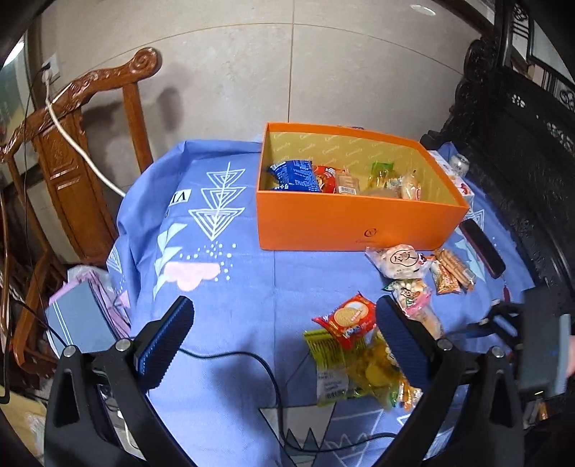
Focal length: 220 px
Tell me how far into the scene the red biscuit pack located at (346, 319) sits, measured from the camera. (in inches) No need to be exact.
10 in
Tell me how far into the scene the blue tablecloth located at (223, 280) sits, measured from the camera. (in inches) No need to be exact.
12 in
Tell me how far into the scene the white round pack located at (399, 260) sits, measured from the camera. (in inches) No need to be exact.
11 in
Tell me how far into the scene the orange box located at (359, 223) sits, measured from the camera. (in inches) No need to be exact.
11 in
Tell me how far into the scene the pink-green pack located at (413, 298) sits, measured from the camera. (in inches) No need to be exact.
10 in
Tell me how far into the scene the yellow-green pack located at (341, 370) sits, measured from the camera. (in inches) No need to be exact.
8 in
